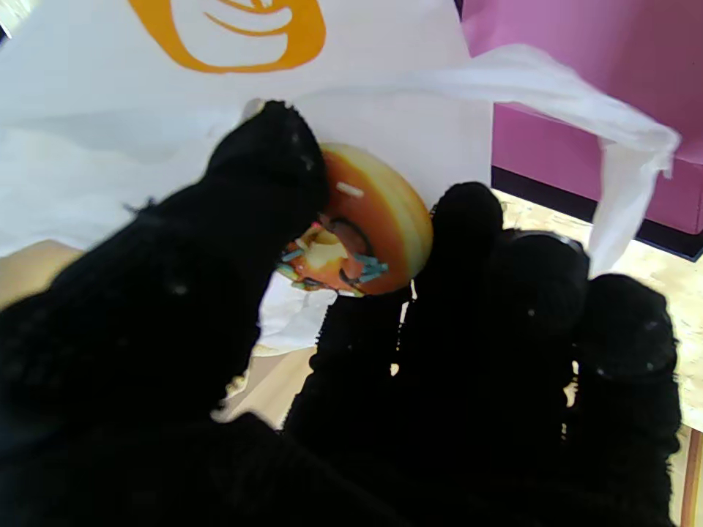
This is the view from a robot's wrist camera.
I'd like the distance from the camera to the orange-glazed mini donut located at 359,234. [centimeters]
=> 10.0 cm
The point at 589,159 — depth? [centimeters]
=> 19.9 cm
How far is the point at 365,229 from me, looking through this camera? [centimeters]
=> 9.9 cm
